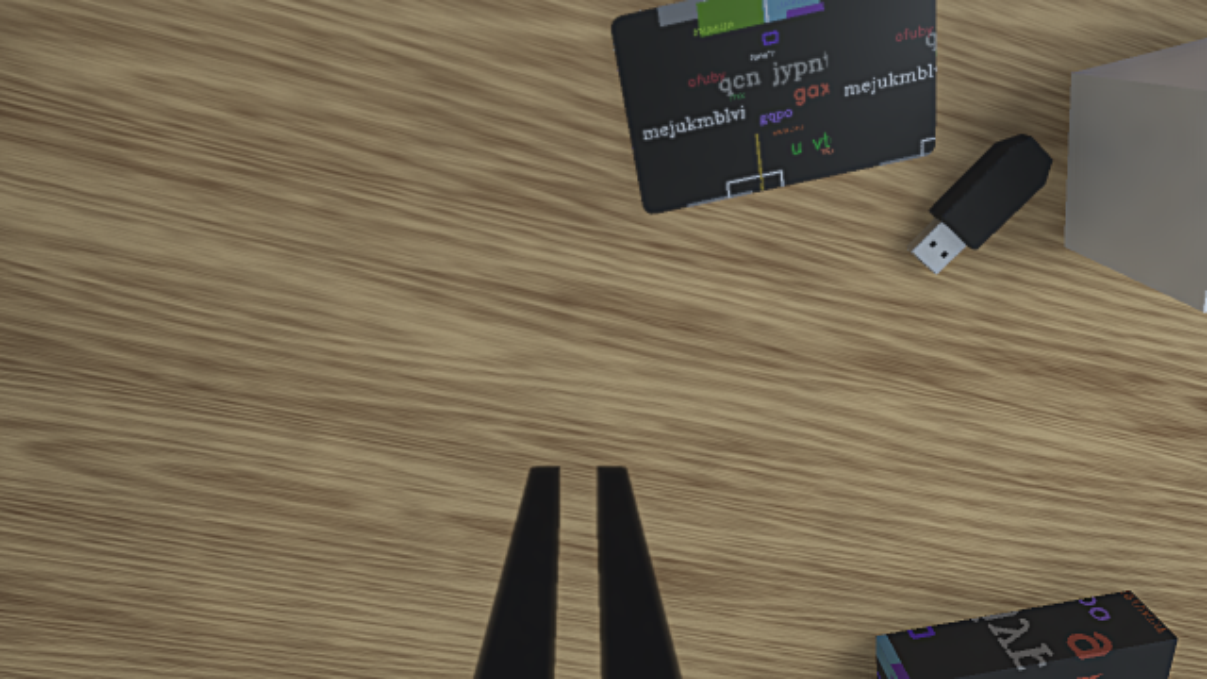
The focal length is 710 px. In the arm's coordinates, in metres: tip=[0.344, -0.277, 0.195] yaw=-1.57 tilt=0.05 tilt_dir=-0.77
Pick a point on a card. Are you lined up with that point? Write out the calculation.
Card: pixel (772, 93)
Going straight down, the gripper lands at: (566, 267)
Error right in the picture ≈ 0.056 m
Error up in the picture ≈ 0.051 m
Picture right, in the arm's axes = (cos(yaw), sin(yaw)) = (cos(-1.57), sin(-1.57)) = (0.001, -1.000)
Picture up, in the arm's axes = (-sin(yaw), cos(yaw)) = (1.000, 0.001)
Move = error right * picture right + error up * picture up = 0.056 * (0.001, -1.000) + 0.051 * (1.000, 0.001) = (0.051, -0.056) m
New position = tip + move = (0.344, -0.277) + (0.051, -0.056) = (0.395, -0.333) m
Distance to move = sqrt(0.051^2 + (-0.056)^2) = 0.076 m
Lined up (within 0.02 m)? 0.076 >= 0.02, so no
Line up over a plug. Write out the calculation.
Plug: pixel (983, 200)
Going straight down, the gripper lands at: (566, 267)
Error right in the picture ≈ 0.119 m
Error up in the picture ≈ 0.023 m
Picture right, in the arm's axes = (cos(yaw), sin(yaw)) = (cos(-1.57), sin(-1.57)) = (0.001, -1.000)
Picture up, in the arm's axes = (-sin(yaw), cos(yaw)) = (1.000, 0.001)
Move = error right * picture right + error up * picture up = 0.119 * (0.001, -1.000) + 0.023 * (1.000, 0.001) = (0.023, -0.119) m
New position = tip + move = (0.344, -0.277) + (0.023, -0.119) = (0.367, -0.396) m
Distance to move = sqrt(0.023^2 + (-0.119)^2) = 0.121 m
Lined up already (within 0.02 m)? 0.121 >= 0.02, so no
